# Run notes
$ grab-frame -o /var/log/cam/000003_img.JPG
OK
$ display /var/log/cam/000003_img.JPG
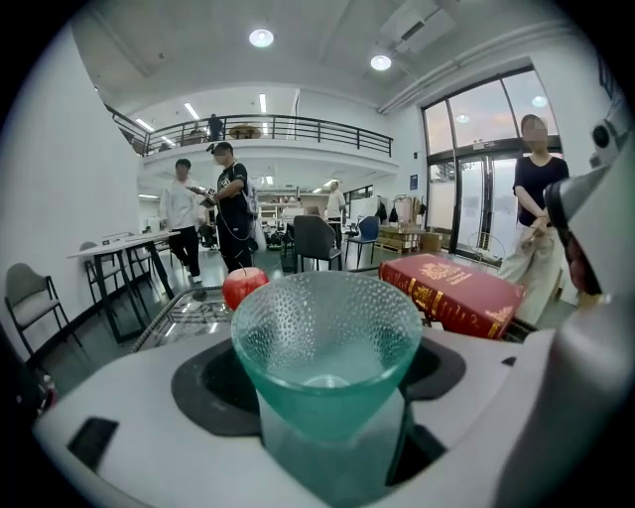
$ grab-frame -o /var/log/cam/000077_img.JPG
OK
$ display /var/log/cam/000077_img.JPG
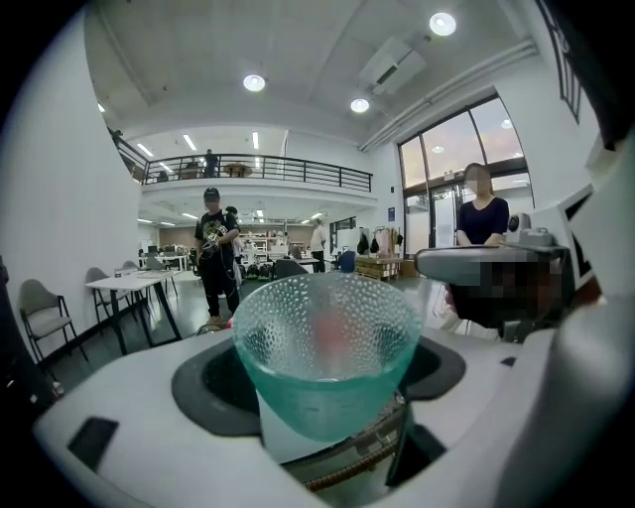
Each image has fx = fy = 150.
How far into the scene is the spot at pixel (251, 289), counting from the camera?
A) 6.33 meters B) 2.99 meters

B

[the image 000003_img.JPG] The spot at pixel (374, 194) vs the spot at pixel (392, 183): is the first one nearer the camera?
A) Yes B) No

B

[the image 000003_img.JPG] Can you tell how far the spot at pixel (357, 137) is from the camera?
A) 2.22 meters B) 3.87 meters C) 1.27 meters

B

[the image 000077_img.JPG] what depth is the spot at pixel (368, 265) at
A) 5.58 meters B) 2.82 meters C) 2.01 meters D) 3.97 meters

D

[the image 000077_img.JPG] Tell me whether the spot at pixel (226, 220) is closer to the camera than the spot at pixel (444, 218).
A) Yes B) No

A

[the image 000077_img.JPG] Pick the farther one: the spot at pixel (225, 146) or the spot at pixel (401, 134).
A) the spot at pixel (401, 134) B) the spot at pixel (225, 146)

B

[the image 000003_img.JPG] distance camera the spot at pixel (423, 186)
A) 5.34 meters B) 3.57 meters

B

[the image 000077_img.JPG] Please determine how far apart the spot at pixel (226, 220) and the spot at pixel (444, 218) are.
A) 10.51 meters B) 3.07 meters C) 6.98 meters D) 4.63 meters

D

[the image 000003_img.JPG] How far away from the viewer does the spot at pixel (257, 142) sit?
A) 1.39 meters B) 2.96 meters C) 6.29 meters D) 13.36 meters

B

